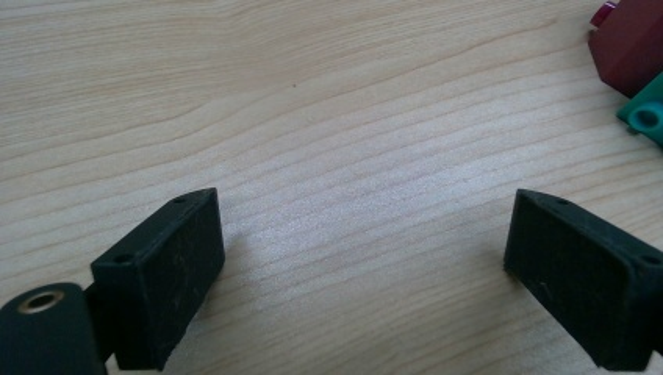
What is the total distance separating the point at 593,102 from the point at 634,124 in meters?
0.016

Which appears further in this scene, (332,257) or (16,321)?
(332,257)

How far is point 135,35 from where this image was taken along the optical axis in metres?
0.146

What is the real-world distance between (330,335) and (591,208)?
0.301 feet

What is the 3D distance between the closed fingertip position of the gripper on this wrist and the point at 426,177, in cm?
2.5

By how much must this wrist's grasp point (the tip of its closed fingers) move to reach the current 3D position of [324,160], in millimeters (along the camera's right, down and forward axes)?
(-12, -17, 4)

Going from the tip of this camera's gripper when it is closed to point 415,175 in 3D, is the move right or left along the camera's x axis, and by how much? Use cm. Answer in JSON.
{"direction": "right", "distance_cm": 1.8}

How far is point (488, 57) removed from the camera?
0.140 metres

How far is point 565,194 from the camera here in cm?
11.1

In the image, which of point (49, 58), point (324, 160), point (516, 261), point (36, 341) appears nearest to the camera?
point (36, 341)

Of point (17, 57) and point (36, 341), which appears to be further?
point (17, 57)

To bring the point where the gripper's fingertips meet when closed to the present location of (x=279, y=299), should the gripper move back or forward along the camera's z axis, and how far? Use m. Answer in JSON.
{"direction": "back", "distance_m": 0.017}

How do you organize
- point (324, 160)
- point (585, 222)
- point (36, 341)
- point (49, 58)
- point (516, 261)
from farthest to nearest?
point (49, 58), point (324, 160), point (516, 261), point (585, 222), point (36, 341)

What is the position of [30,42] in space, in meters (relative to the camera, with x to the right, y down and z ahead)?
(-0.128, -0.062, 0.143)

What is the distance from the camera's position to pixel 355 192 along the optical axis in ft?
0.365

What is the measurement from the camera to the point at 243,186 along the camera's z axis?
112 millimetres

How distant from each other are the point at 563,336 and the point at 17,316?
0.388 ft

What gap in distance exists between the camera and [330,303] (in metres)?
0.095

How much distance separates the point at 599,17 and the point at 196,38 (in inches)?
6.69

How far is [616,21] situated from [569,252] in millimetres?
117

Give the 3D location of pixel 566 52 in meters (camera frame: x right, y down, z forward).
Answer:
(0.099, -0.057, 0.142)

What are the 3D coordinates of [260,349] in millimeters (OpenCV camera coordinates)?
(-19, 43, 90)

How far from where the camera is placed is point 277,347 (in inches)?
3.55

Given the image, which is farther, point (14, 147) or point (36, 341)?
point (14, 147)

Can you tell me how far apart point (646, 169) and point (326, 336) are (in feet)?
0.397

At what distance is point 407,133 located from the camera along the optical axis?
122 millimetres

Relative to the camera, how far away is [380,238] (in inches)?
4.11
